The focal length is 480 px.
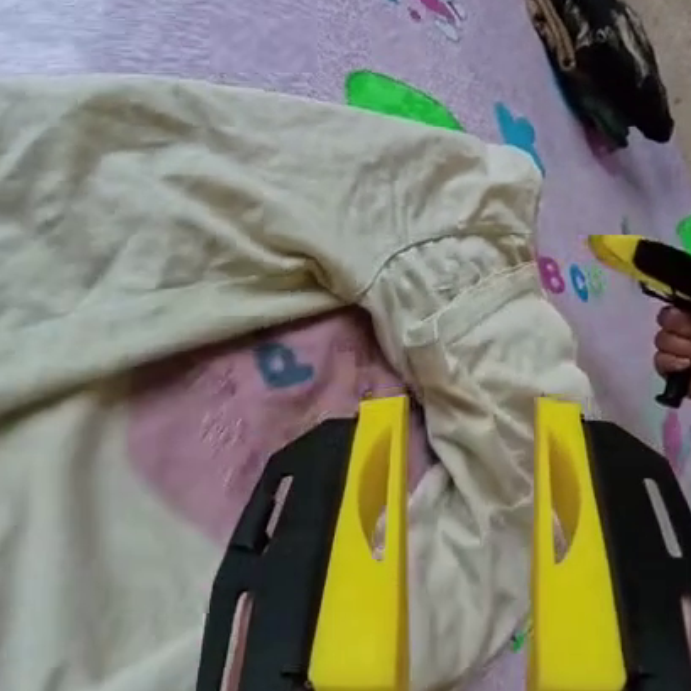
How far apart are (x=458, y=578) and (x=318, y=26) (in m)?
0.39

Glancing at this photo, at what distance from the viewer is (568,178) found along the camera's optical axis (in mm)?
574

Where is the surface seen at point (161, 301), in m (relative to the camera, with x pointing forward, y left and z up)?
(0.200, 0.078, 0.020)

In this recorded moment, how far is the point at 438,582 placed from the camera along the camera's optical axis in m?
0.24

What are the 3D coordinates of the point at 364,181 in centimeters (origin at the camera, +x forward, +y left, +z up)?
(29.0, -0.8, 10.1)

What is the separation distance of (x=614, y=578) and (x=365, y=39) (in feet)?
1.33

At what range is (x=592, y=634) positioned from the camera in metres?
0.06

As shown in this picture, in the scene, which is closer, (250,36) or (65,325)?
(65,325)

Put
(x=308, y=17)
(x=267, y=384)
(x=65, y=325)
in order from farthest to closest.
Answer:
(x=308, y=17)
(x=267, y=384)
(x=65, y=325)

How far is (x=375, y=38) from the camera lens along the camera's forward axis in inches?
14.10

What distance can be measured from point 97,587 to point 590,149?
0.84 metres

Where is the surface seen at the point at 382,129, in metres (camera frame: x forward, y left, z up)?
(0.314, -0.019, 0.149)

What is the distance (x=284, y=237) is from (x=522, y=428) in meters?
0.20

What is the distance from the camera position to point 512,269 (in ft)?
1.25

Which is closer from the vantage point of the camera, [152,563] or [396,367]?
[152,563]

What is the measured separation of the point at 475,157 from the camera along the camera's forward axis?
0.38 metres

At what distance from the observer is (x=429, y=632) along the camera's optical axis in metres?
0.23

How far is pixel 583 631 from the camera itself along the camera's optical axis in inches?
2.26

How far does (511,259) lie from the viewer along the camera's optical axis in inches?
15.15

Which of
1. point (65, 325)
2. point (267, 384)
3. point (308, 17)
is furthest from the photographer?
point (308, 17)

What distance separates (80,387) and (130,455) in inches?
1.30

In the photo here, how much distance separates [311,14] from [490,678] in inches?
19.51

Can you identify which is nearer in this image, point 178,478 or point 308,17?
point 178,478
